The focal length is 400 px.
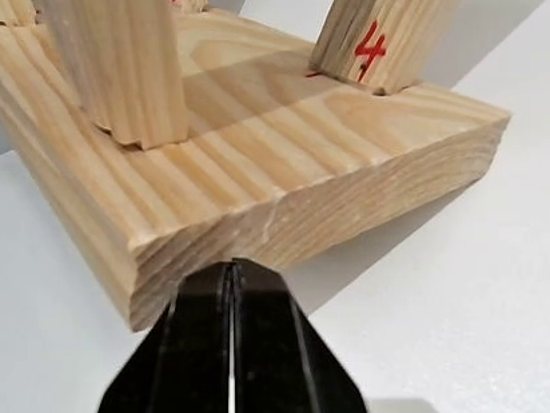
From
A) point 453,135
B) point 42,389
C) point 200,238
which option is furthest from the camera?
point 42,389

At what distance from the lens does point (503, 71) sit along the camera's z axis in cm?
18.8

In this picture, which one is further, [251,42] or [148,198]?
[251,42]

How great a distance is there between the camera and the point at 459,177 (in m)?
0.15

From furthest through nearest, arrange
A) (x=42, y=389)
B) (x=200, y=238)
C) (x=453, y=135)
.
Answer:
(x=42, y=389), (x=453, y=135), (x=200, y=238)

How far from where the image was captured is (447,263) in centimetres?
14.9

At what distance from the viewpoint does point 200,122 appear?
13.3cm

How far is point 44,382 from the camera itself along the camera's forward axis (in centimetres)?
17.8

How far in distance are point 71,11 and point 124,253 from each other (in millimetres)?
58

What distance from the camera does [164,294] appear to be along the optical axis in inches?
3.89

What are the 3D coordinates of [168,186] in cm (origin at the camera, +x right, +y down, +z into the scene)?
(-2.8, -0.5, 10.4)

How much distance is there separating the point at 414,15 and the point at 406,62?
1.5 centimetres

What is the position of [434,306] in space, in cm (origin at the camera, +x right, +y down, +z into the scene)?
(5.4, 3.5, 14.3)

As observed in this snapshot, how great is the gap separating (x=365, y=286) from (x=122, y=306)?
91 millimetres

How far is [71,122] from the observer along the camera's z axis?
0.13m

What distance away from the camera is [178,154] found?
0.12 meters

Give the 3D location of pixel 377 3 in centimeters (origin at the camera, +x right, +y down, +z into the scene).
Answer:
(3.4, -6.8, 15.0)

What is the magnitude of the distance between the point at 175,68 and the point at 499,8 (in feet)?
0.56

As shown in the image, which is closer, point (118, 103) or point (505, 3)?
point (118, 103)

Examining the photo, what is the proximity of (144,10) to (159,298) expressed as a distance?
0.07 m

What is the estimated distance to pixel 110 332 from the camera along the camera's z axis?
0.593ft

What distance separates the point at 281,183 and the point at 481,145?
8.0 cm

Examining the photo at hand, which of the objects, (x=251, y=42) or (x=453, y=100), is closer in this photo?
(x=453, y=100)
